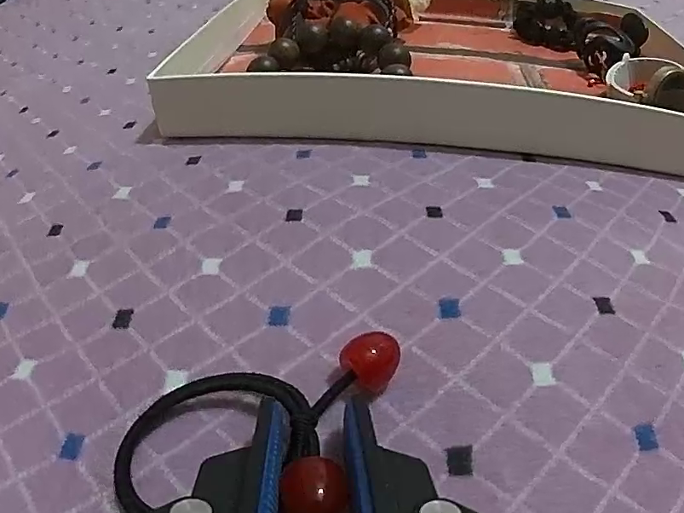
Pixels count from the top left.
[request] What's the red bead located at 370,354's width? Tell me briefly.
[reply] Close to 0.6 inches.
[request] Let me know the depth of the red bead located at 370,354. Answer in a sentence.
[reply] Its depth is about 5.4 inches.
